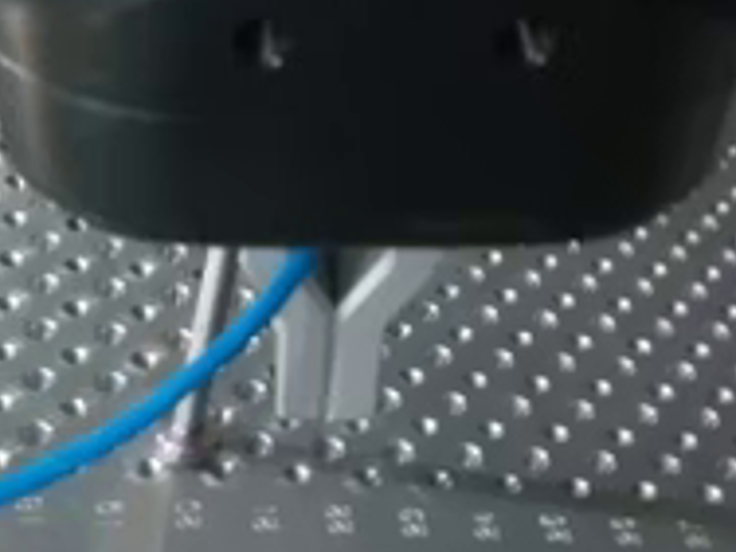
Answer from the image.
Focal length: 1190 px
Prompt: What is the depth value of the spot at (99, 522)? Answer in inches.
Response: Around 11.3 in

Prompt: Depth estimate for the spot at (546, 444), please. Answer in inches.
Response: Around 13.6 in

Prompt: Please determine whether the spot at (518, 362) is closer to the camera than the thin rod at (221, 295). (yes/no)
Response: No

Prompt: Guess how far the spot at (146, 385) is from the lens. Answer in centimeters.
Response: Around 32.6 cm

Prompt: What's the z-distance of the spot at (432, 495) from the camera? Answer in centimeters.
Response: Around 32.1 cm

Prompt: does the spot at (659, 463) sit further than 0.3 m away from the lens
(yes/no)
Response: Yes

